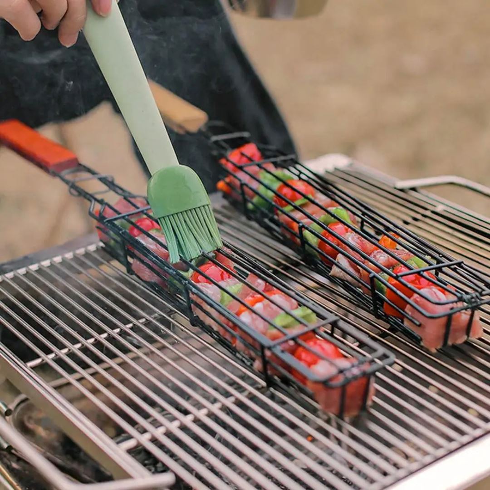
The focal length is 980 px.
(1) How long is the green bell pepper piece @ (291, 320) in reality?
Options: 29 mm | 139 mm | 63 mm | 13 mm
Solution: 29 mm
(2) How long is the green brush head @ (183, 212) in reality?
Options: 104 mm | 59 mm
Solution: 59 mm
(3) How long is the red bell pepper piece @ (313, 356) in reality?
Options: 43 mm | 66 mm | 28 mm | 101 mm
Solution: 28 mm
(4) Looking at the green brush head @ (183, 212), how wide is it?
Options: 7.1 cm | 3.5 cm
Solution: 3.5 cm
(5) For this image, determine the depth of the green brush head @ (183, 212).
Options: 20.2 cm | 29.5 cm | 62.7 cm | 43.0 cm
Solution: 62.7 cm
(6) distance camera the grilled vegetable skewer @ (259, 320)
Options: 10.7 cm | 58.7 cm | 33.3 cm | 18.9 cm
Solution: 58.7 cm
